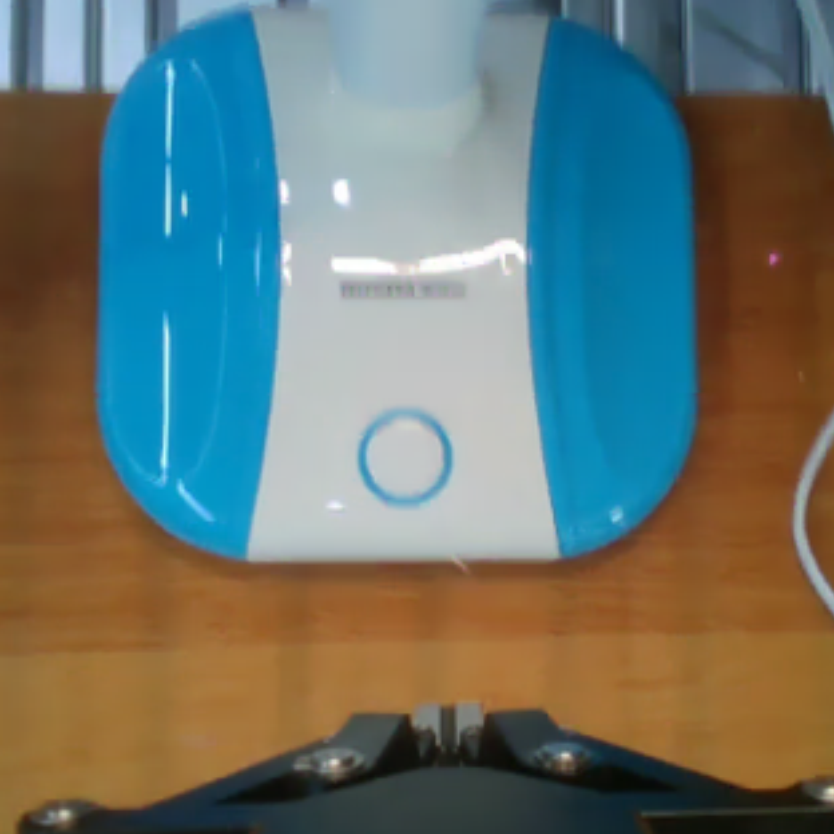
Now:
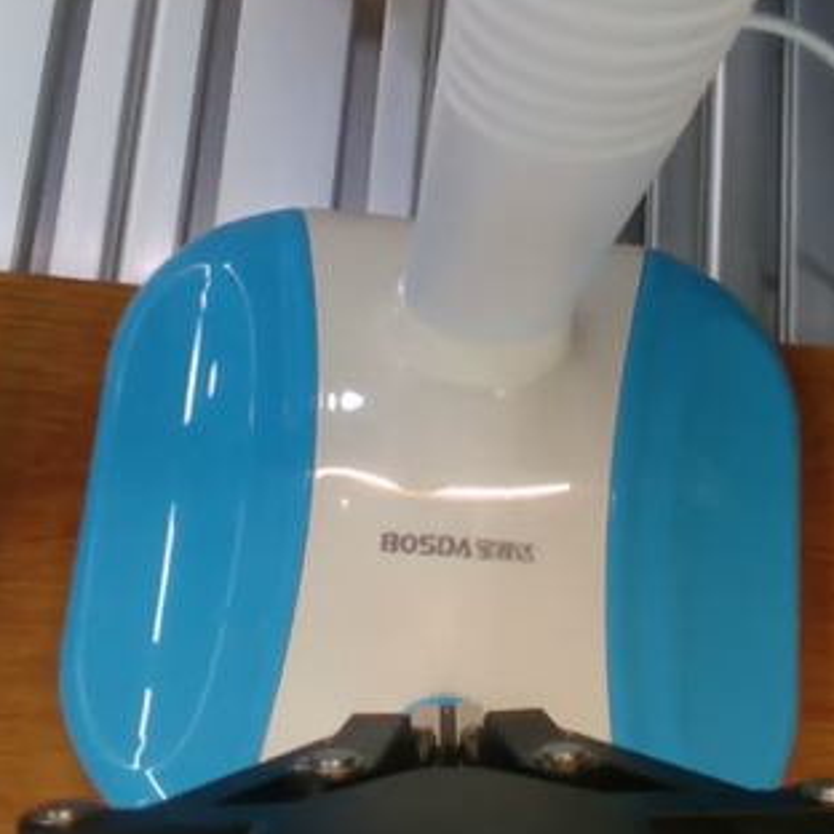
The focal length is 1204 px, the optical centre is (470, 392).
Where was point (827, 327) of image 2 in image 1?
[722, 76]
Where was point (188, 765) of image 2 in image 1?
[207, 483]
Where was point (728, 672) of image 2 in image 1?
[634, 374]
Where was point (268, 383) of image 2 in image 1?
[234, 168]
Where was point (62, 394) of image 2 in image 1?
[67, 194]
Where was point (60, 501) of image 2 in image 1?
[78, 283]
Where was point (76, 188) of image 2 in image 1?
[54, 12]
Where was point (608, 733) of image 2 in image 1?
[537, 428]
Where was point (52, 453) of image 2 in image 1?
[66, 244]
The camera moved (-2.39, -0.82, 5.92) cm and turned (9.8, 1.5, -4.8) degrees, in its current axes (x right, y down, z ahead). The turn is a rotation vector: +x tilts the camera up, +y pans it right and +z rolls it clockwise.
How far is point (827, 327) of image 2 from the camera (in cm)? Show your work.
Same point in image 1: (722, 76)
Lens distortion: small
Corrected for the turn = (722, 76) rotated by (-9.8, -1.5, 4.8) degrees = (699, 309)
Disparity in x = 699 - 827 = -128 px
Pixels from centre = 699 - 470 = 229 px
Depth = (focal length · move right - pixels from centre · move ahead) / disparity = (1204 · (-2.39) - 229 · 5.92) / (-128) = (-2877.56 - 1355.68) / (-128) = -4233.24 / (-128) = 33.1 cm
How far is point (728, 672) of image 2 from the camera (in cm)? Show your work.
Same point in image 1: (634, 374)
Lens distortion: small
Corrected for the turn = (634, 374) rotated by (-9.8, -1.5, 4.8) degrees = (596, 594)
Disparity in x = 596 - 728 = -132 px
Pixels from centre = 596 - 470 = 126 px
Depth = (focal length · move right - pixels from centre · move ahead) / disparity = (1204 · (-2.39) - 126 · 5.92) / (-132) = (-2877.56 - 745.92) / (-132) = -3623.48 / (-132) = 27.5 cm
